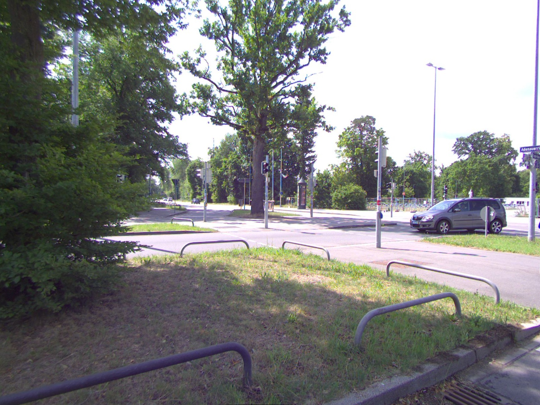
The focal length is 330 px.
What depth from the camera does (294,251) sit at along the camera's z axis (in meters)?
8.82

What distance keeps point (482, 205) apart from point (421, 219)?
3.07 meters

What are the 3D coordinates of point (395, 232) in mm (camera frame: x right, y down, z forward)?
(5615, 1291, 15125)

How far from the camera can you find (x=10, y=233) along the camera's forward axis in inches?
140

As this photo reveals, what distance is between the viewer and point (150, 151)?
1325 inches

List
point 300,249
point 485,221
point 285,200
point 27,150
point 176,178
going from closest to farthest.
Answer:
point 27,150
point 300,249
point 485,221
point 176,178
point 285,200

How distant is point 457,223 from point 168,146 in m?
23.1

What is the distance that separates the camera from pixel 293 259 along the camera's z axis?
7420 mm

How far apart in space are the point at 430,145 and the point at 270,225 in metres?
18.4

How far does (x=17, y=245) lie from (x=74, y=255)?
670mm

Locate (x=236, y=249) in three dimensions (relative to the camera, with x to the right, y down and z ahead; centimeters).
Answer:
(-87, 117, 848)

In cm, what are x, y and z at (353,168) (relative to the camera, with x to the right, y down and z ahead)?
(1998, -788, 8004)

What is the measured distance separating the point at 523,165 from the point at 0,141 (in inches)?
597

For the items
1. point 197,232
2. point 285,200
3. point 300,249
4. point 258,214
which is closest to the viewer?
point 300,249

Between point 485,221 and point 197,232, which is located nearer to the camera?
point 197,232

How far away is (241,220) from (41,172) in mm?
16245

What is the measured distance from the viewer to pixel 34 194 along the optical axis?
3355 mm

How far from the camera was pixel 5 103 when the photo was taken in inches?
139

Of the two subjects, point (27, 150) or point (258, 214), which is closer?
point (27, 150)

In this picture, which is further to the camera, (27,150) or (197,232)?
(197,232)

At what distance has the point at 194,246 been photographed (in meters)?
9.70

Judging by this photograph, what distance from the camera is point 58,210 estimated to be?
3818 mm

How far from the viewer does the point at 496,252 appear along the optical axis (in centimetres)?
953
